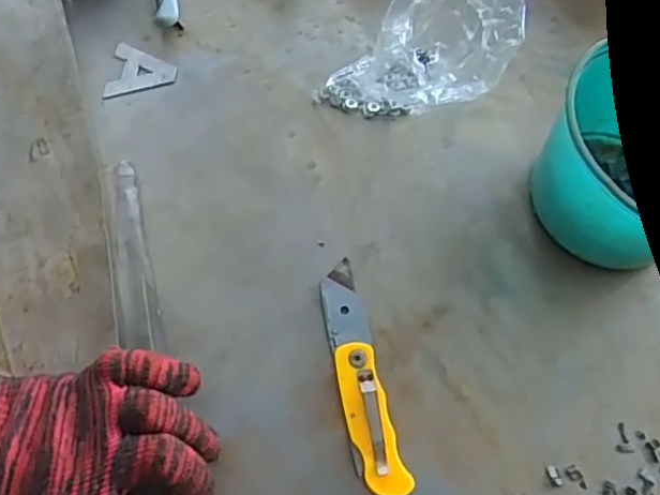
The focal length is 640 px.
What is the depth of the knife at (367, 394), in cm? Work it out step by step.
Opposite edges: (326, 276), (392, 494)
Real size across the view ≈ 14.7 cm
Apparent size = √((392 − 326)² + (494 − 276)²) = 228 px
Distance from the camera = focal length × real size / apparent size = 640 × 14.7 / 228 = 41.3 cm
